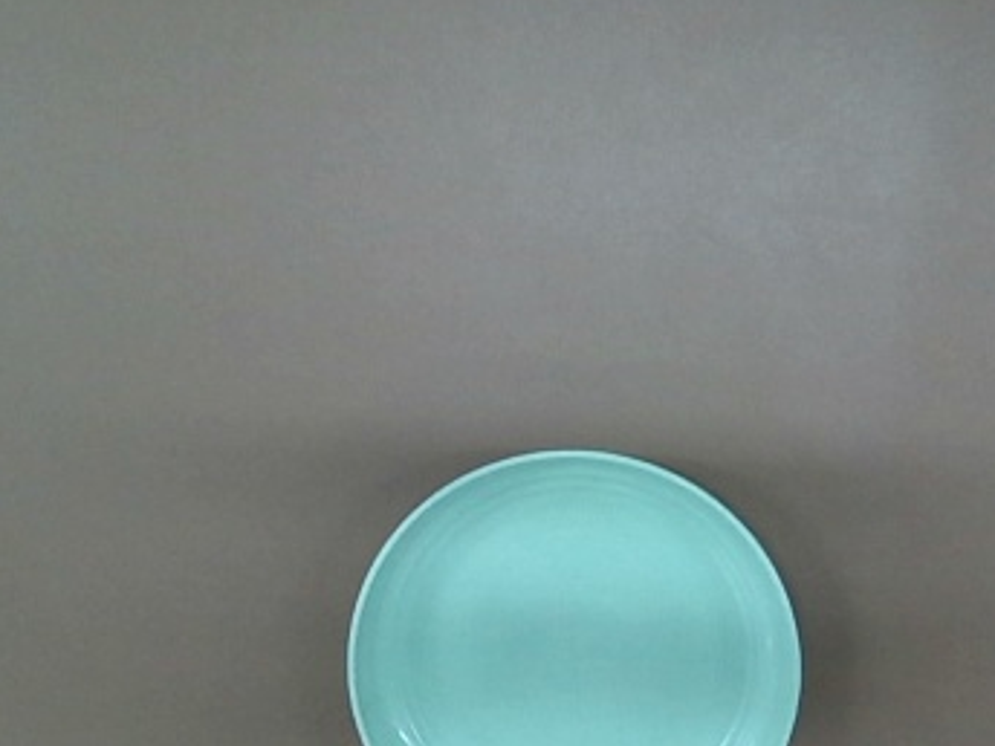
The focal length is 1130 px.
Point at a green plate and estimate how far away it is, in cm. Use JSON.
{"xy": [577, 643], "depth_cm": 51.0}
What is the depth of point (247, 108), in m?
0.485
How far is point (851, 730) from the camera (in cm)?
51.6
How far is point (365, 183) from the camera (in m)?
0.488
